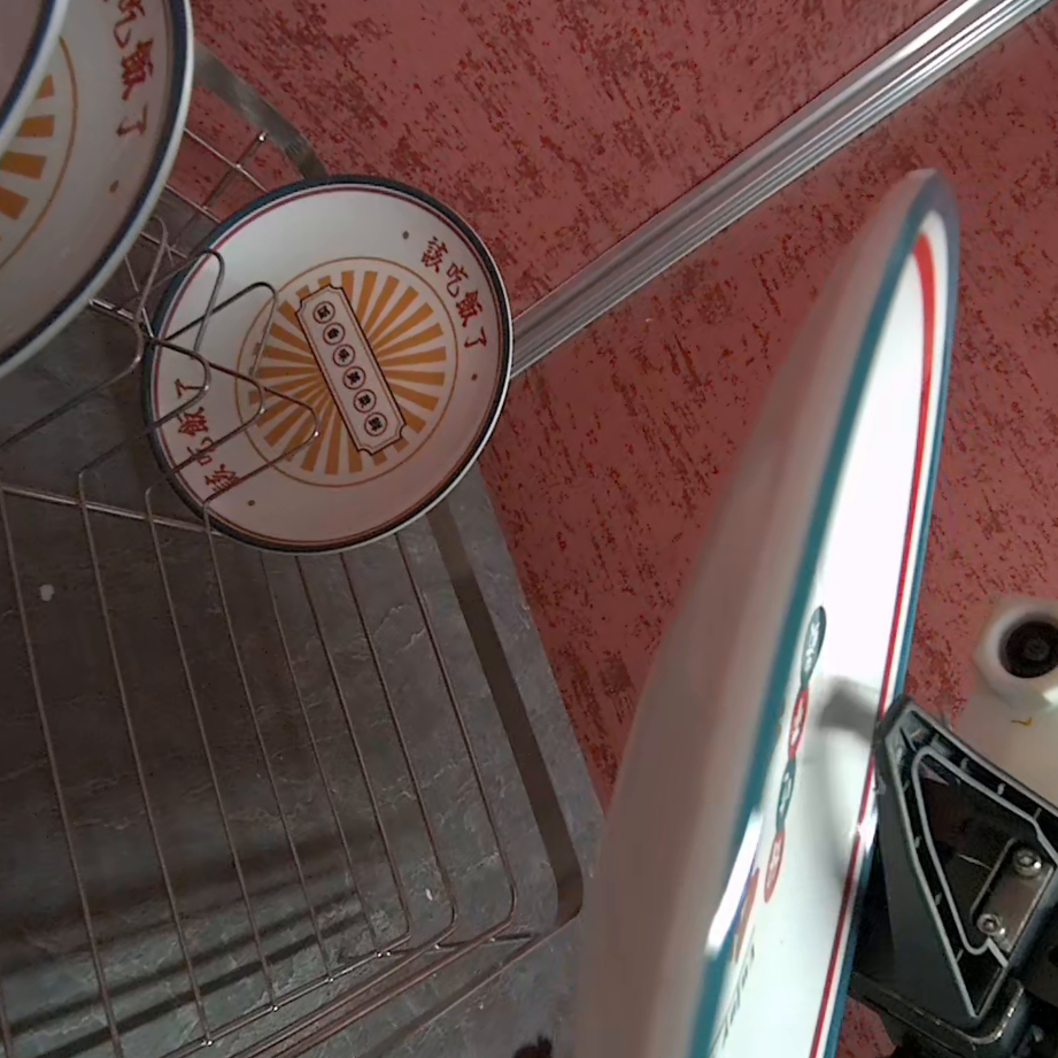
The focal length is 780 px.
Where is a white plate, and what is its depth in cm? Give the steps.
Position in the image: (304, 468)
Edges: (210, 518), (451, 211)
Apparent size = √((451 − 210)² + (518 − 211)²) = 390 px
True size ≈ 17.8 cm
Depth = focal length × true size / apparent size = 780 × 17.8 / 390 = 35.6 cm
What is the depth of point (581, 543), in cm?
79.0
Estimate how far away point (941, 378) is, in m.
0.149
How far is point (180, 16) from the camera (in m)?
0.197
